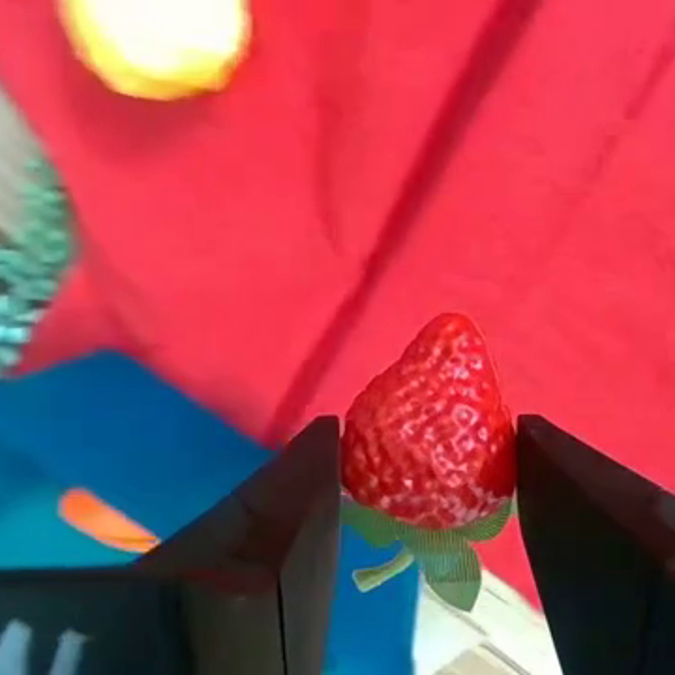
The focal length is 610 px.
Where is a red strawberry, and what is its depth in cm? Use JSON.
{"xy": [430, 437], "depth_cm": 9.4}
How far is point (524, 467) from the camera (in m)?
0.094
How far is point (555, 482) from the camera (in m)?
0.083
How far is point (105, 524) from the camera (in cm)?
24.2
